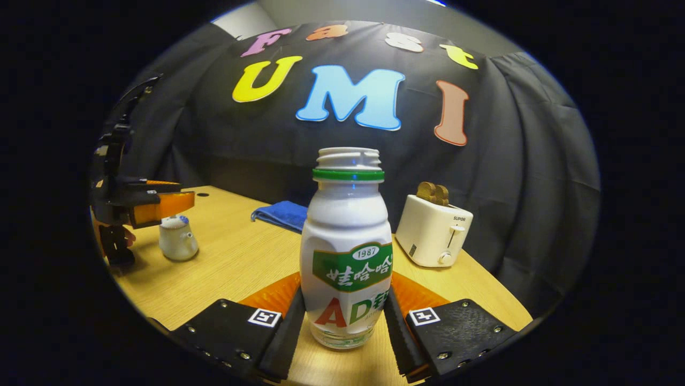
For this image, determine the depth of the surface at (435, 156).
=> About 0.502 meters from the camera.
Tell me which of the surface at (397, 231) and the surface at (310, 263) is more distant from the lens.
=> the surface at (397, 231)
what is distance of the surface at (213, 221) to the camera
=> Looks like 0.354 meters.
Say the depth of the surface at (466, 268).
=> It's about 0.331 meters away.
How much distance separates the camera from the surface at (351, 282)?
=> 0.073 meters.
